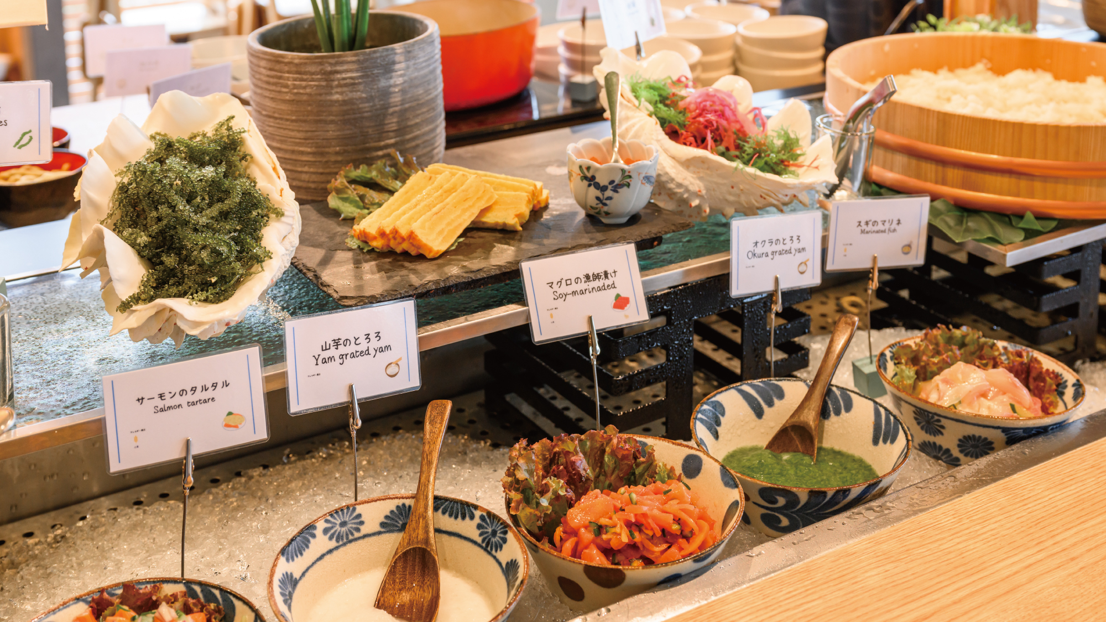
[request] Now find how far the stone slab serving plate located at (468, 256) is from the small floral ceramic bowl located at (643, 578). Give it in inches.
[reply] about 15.2 inches
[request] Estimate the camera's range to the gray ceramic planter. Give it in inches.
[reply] about 53.3 inches
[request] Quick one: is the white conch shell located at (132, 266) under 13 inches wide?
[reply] yep
